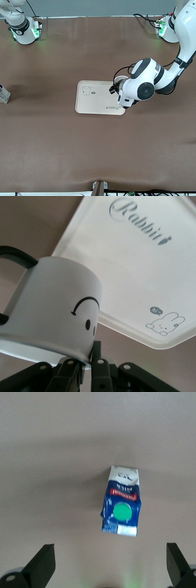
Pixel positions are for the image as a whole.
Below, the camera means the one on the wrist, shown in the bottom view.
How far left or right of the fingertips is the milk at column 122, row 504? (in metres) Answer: 0.011m right
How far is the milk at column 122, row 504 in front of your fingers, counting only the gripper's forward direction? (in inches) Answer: 7.4in
